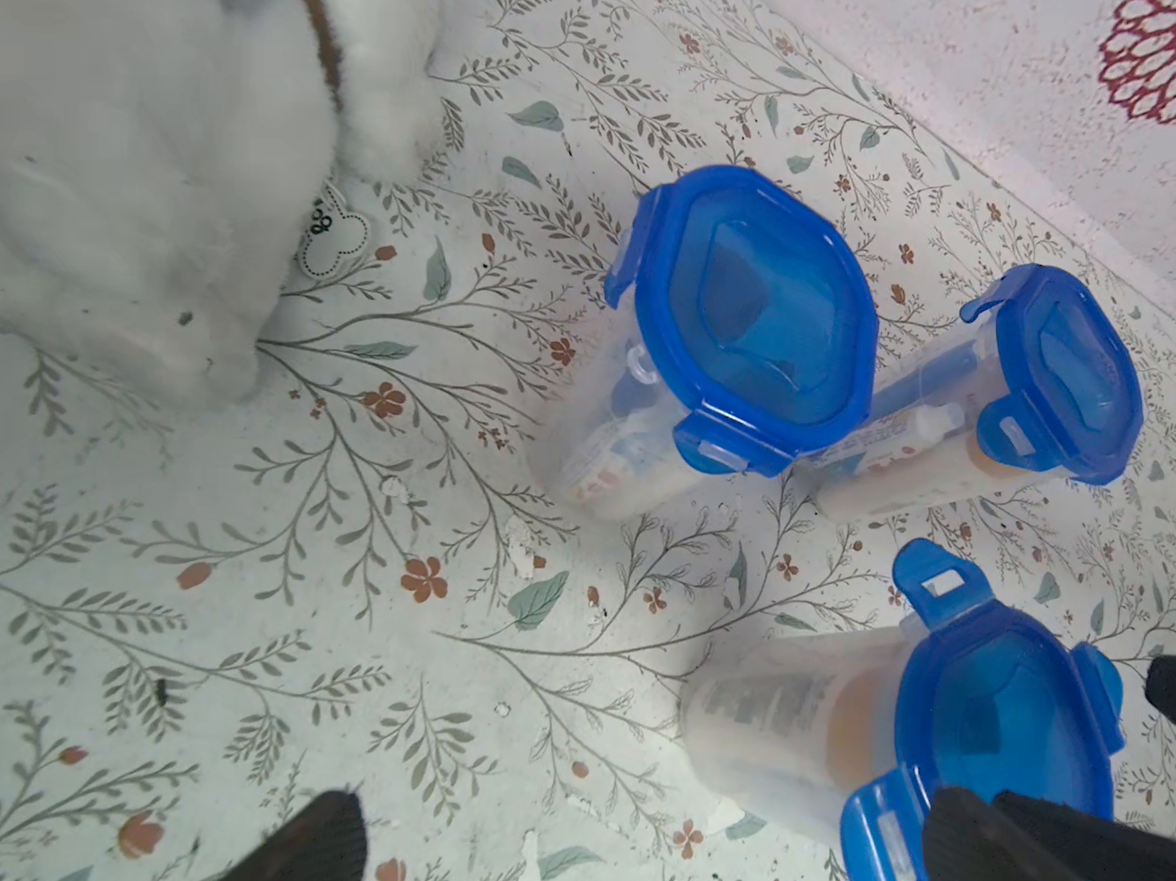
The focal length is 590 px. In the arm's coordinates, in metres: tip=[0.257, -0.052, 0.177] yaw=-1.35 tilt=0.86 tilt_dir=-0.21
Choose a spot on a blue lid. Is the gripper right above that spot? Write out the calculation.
Blue lid: pixel (1004, 704)
Where the gripper would land: (478, 730)
Offset right in the picture ≈ 0.119 m
Offset up in the picture ≈ 0.012 m
Picture right, in the arm's axes = (cos(yaw), sin(yaw)) = (cos(-1.35), sin(-1.35)) = (0.219, -0.976)
Picture up, in the arm's axes = (-sin(yaw), cos(yaw)) = (0.976, 0.219)
Move = offset right * picture right + offset up * picture up = 0.119 * (0.219, -0.976) + 0.012 * (0.976, 0.219) = (0.038, -0.114) m
Goal = tip + move = (0.257, -0.052) + (0.038, -0.114) = (0.295, -0.166) m
Length of the move = sqrt(0.038^2 + (-0.114)^2) = 0.120 m
Lined up (within 0.02 m)? 0.120 >= 0.02, so no
